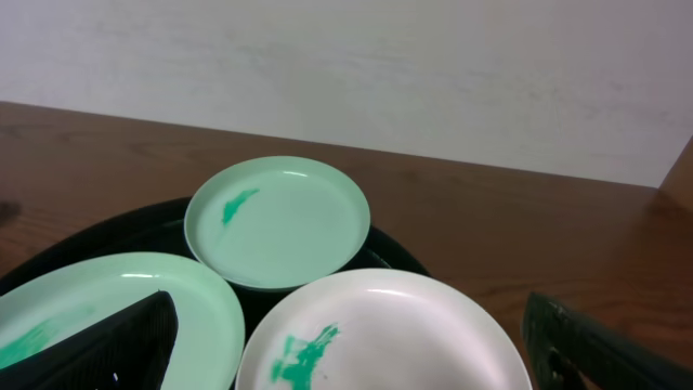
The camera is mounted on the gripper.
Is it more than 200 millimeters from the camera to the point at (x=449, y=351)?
yes
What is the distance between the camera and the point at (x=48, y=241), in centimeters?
approx. 33.7 centimeters
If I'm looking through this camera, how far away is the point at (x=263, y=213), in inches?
approx. 15.0 inches
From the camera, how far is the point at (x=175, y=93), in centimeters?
approx. 57.8 centimeters
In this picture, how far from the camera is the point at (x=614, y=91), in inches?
approx. 20.1 inches
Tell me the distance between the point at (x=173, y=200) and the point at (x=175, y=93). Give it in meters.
approx. 0.277 meters
